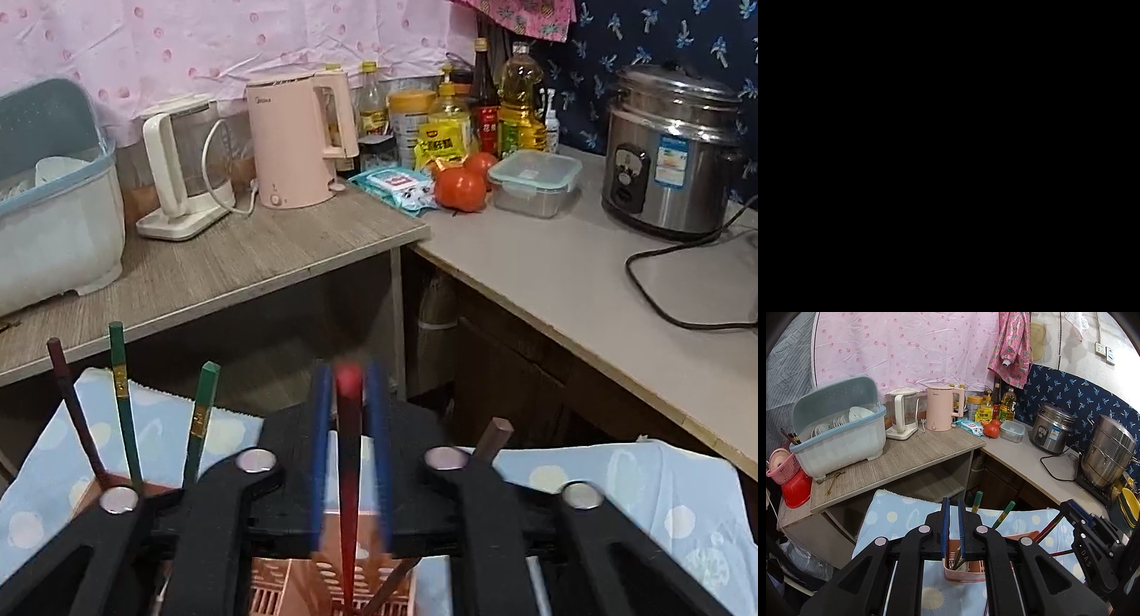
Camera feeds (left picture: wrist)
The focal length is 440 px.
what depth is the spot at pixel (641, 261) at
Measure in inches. 22.9 inches
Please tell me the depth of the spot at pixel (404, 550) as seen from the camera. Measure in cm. 6.7 centimeters
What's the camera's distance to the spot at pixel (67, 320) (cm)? 50.7 centimeters
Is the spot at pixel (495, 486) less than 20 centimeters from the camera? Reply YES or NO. YES
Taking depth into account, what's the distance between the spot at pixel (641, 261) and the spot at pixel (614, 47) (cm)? 56.7 centimeters
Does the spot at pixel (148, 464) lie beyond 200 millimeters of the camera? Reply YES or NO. YES
